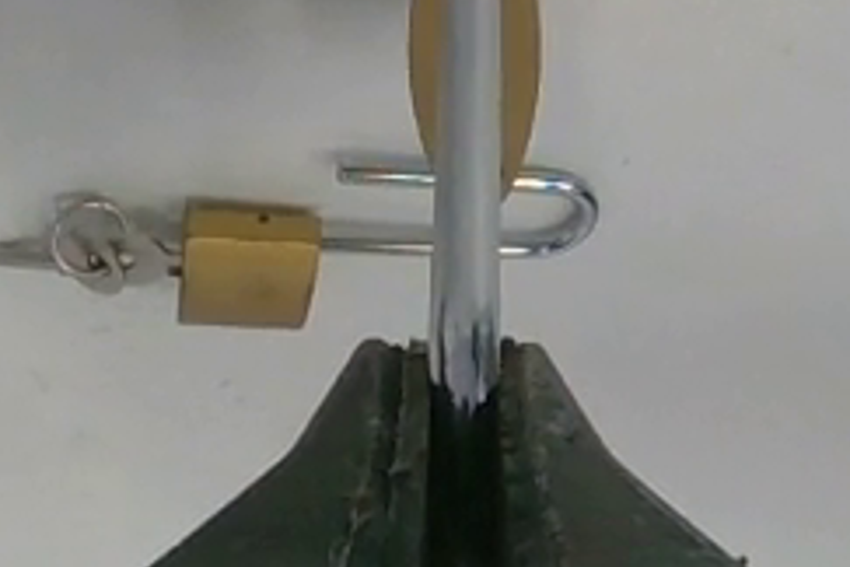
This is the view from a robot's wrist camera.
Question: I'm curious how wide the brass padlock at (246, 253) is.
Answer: 2.5 centimeters

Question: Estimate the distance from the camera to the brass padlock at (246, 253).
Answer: 26.2 centimeters

